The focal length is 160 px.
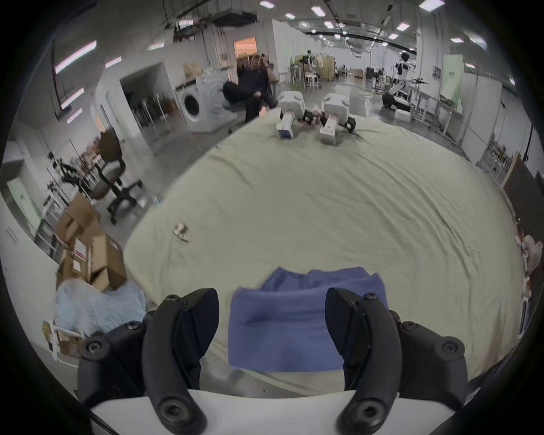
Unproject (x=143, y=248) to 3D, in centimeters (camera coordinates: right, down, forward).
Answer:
(-35.8, 8.5, 34.9)

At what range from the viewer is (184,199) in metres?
0.449

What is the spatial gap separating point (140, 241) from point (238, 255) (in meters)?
0.324

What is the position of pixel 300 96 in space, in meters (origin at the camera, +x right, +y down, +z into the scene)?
(0.116, -0.505, 0.540)

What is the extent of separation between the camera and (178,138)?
2.321 metres

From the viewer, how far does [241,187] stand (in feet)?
1.483

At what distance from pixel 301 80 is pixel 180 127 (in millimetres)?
4140

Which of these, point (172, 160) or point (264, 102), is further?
point (172, 160)

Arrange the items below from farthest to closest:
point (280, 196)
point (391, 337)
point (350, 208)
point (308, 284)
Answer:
point (280, 196)
point (350, 208)
point (308, 284)
point (391, 337)

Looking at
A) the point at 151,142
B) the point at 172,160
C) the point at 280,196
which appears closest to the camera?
the point at 280,196

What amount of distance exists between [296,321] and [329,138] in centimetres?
57.9

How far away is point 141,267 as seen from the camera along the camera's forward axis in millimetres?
313

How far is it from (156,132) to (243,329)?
4539mm

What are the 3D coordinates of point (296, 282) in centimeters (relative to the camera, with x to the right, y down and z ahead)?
(4.3, 11.5, 26.8)

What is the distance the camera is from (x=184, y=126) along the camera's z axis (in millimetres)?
2677

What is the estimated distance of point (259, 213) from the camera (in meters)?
0.382

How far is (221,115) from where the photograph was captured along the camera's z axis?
76.92 inches

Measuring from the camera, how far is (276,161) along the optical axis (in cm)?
51.4

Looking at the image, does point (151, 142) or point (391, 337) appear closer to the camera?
point (391, 337)

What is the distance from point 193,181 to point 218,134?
6.242 feet

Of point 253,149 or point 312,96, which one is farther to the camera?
point 312,96

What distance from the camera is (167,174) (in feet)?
5.316

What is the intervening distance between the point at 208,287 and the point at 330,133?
596 millimetres
